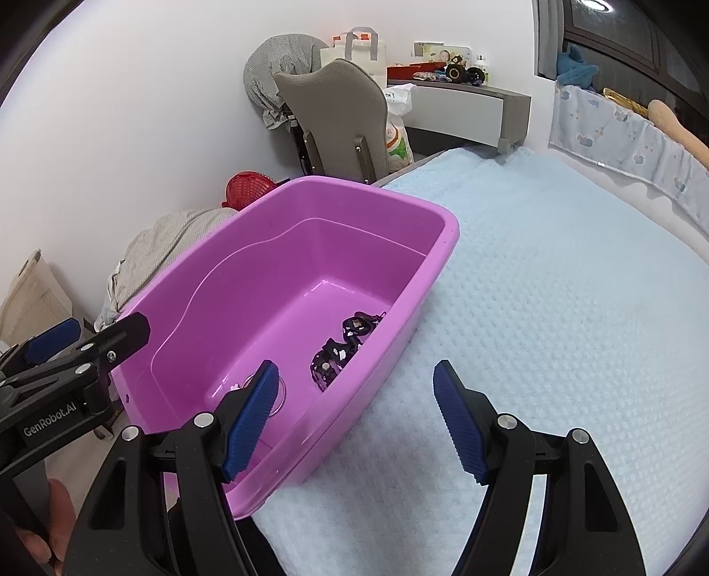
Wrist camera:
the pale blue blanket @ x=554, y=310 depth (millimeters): 384
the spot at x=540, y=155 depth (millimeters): 842
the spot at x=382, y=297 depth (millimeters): 429
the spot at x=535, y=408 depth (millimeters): 291
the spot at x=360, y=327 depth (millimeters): 399
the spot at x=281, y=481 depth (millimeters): 129
